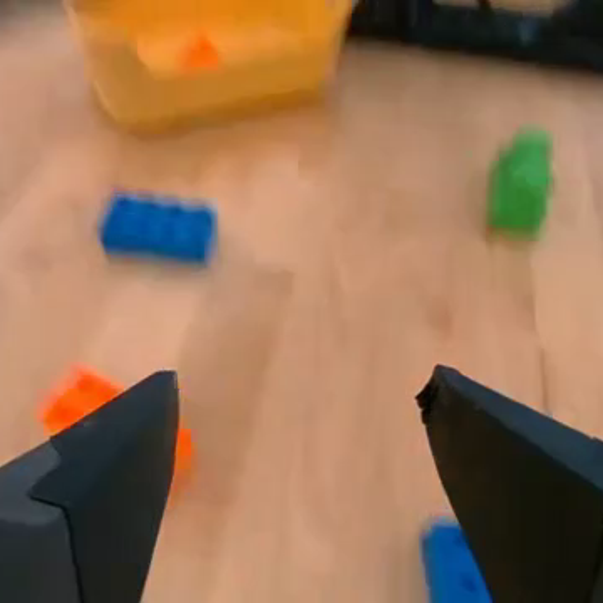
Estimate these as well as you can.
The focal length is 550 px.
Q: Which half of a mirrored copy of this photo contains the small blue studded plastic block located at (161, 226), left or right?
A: Right
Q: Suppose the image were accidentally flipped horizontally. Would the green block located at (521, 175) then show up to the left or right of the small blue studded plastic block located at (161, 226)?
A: Left
